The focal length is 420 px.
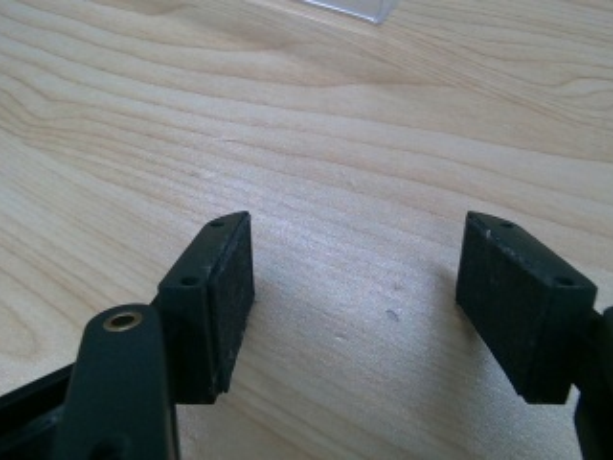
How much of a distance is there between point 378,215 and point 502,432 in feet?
0.206

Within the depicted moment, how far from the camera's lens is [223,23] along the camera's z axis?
0.543 feet

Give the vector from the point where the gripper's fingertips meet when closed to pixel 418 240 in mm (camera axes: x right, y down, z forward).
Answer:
(19, -3, 5)

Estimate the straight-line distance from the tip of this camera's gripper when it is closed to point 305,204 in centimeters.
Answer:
2.3

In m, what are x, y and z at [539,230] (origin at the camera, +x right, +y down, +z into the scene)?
(0.068, 0.000, 0.119)

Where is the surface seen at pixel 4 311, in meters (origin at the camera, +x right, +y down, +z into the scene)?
(-0.079, 0.021, 0.111)

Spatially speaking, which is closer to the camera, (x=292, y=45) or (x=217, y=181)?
(x=217, y=181)

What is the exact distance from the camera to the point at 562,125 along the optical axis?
5.41 inches

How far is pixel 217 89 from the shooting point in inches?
5.84

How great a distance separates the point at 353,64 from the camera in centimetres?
15.3

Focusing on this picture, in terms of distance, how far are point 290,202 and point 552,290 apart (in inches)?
3.04

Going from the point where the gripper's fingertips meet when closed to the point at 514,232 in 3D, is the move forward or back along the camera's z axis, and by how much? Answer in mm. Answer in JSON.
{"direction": "back", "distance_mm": 30}

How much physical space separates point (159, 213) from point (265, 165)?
0.114 feet

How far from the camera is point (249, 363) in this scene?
102 millimetres

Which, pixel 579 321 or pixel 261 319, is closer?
pixel 579 321

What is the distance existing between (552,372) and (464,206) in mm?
63

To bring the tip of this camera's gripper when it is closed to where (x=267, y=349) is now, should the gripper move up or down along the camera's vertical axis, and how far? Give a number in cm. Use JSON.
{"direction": "down", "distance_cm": 2.3}

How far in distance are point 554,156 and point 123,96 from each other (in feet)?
0.483

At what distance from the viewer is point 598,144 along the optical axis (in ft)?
0.437

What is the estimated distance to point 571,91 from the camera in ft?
0.475

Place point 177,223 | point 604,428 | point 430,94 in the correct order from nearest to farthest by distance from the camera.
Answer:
point 604,428
point 177,223
point 430,94

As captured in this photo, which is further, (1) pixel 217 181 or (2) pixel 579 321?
(1) pixel 217 181

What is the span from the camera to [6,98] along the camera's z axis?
149 millimetres

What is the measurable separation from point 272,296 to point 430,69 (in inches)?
4.01

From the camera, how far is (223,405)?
3.82 inches

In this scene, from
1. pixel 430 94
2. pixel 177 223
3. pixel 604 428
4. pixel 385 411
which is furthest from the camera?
pixel 430 94

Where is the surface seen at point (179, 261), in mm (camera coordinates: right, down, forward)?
(-22, 6, 74)
